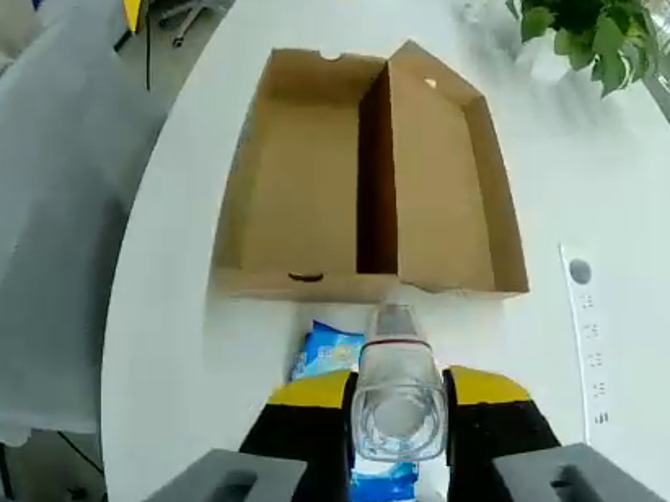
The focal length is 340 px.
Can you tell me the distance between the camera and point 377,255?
1.108ft

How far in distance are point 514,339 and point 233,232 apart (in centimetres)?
32.9

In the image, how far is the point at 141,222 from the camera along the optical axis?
0.377m

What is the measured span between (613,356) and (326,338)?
0.387 metres

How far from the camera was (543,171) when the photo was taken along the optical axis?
44.9 centimetres

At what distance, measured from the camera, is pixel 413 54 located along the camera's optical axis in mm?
380

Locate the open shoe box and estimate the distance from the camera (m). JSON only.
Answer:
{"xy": [364, 170], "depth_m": 0.421}

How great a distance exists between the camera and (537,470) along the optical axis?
48 millimetres

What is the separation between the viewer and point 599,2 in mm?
320

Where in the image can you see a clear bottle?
(398, 398)

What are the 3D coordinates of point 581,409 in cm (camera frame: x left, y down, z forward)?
(-29.1, 21.0, 31.2)

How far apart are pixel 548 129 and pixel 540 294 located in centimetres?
32.0

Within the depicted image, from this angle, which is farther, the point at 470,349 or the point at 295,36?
the point at 295,36

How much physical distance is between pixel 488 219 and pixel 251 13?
1.949 ft

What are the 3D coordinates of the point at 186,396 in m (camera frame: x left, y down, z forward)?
(0.158, 0.150, 0.309)

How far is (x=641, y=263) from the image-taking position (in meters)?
0.396

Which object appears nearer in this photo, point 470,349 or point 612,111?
point 470,349

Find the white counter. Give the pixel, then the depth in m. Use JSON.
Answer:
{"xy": [608, 211], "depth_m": 0.432}

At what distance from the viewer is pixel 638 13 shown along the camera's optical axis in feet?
0.966

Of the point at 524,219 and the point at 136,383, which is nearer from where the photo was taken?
the point at 136,383
